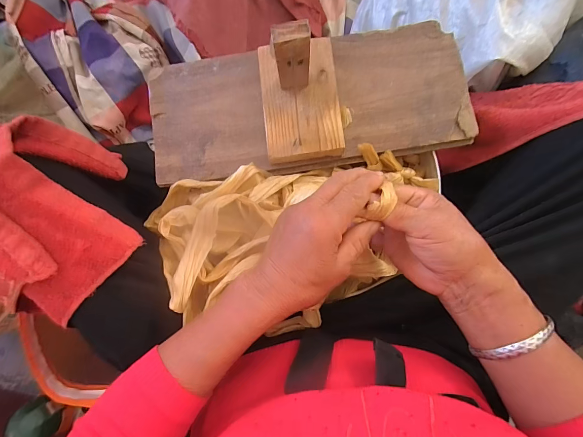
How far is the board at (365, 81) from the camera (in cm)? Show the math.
Edge pixels: (153, 127), (466, 81)
Actual size ~ 33.5 cm
Apparent size = sqrt((466 - 153)**2 + (127 - 81)**2) = 316 px
Focal length ~ 320 px
Depth = focal length * actual size / apparent size = 320 * 33.5 / 316 = 33.9 cm
